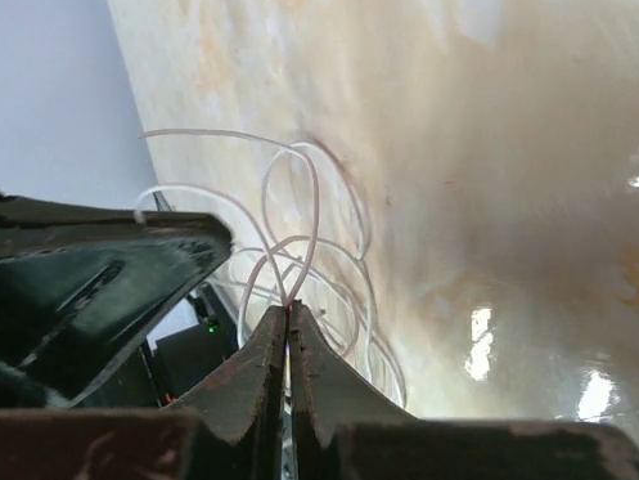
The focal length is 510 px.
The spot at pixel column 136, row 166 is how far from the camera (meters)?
around 0.668 meters
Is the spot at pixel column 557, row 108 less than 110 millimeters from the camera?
yes
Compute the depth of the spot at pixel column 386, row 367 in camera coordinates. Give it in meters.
around 0.182 meters
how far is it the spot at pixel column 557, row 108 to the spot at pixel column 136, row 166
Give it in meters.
around 0.653 meters
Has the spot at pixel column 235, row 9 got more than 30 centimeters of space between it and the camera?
no
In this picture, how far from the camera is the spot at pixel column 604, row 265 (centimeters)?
around 8.6 centimeters
